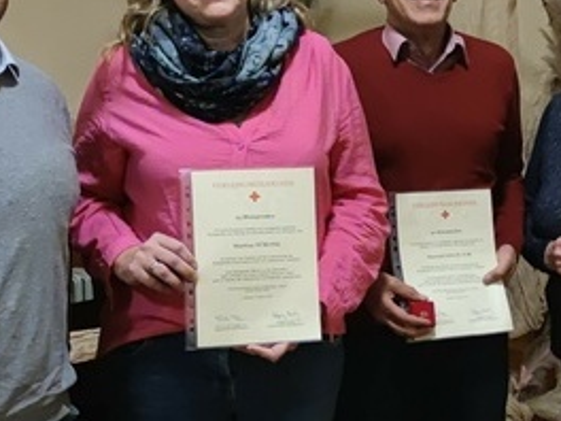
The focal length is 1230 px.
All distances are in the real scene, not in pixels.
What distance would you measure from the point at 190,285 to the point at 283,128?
271 millimetres

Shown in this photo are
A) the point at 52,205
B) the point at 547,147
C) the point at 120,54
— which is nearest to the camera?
the point at 52,205

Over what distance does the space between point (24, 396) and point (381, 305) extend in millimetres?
697

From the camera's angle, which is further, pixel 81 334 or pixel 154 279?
pixel 81 334

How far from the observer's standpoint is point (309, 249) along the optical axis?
1.81 metres

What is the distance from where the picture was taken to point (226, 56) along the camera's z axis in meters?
1.79

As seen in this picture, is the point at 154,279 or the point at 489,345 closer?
the point at 154,279

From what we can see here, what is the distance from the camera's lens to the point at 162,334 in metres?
1.77

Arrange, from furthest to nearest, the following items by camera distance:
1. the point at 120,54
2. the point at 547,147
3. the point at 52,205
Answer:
the point at 547,147, the point at 120,54, the point at 52,205

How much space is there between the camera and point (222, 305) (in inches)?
68.9

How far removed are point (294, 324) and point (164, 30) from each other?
0.47 metres

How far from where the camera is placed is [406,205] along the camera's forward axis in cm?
206

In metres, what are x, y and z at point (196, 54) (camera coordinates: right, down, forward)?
(-0.12, -0.22, 1.78)

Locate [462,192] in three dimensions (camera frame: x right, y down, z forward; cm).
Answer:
(31, -3, 209)

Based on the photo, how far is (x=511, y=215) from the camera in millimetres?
2203

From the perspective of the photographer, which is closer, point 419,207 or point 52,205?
point 52,205

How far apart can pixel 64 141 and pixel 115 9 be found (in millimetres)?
2741

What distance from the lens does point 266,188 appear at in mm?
1766

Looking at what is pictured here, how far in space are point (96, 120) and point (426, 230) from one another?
596 mm

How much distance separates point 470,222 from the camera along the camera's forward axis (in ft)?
6.88

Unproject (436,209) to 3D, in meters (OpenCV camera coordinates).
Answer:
(0.26, 0.00, 2.07)

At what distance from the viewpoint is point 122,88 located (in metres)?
1.82

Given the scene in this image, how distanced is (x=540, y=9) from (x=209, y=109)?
8.39ft
